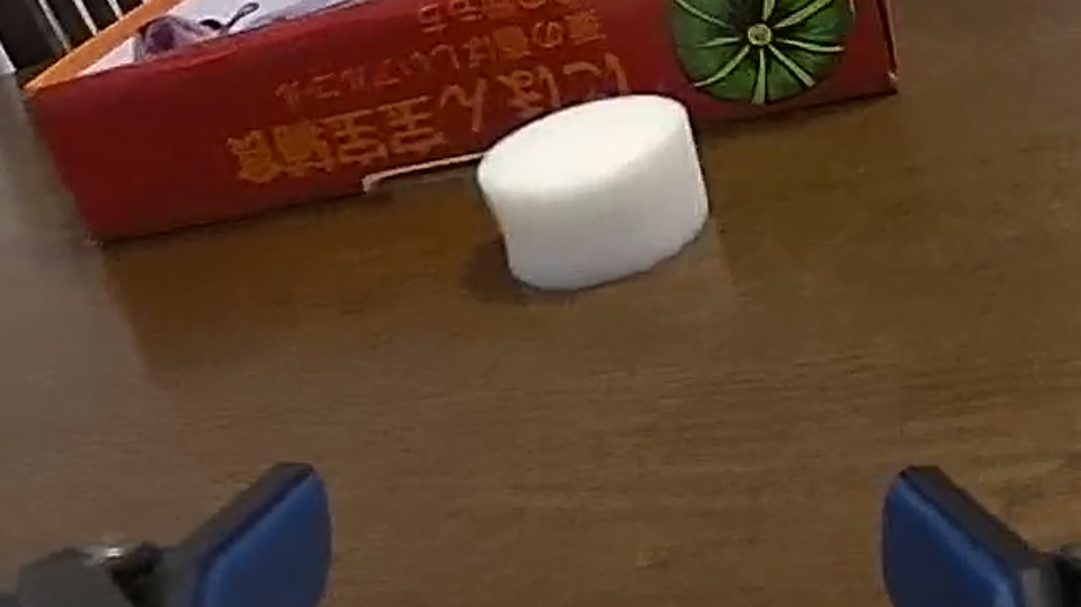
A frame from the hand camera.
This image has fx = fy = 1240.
- Let me know the depth of the red cardboard box seen at 474,80. Roughly is fine. Don't use digits.
- forty-one centimetres
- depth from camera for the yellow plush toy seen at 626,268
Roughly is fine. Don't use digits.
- not in the image
